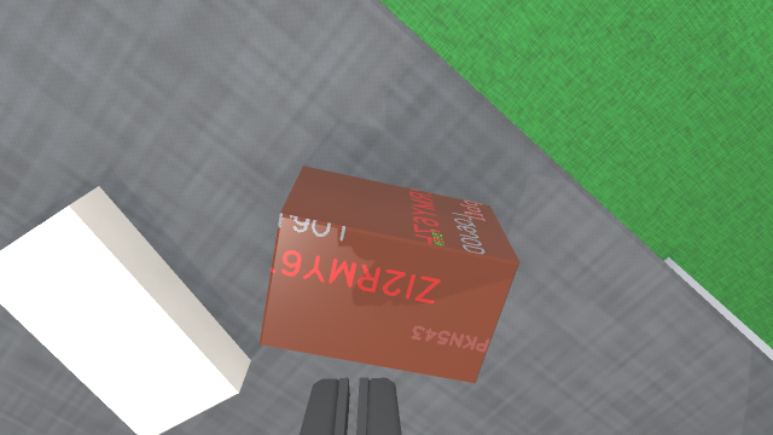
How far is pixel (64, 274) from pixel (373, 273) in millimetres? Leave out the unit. 114
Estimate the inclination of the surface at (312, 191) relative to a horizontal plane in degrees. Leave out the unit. 90
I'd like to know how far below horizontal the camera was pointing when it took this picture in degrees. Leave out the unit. 67
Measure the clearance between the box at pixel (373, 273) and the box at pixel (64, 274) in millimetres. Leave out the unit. 37
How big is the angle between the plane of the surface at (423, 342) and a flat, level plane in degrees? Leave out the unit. 0
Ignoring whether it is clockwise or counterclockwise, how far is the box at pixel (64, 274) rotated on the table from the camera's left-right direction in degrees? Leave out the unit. 59
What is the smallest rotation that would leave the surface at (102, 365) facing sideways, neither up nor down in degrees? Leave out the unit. 90
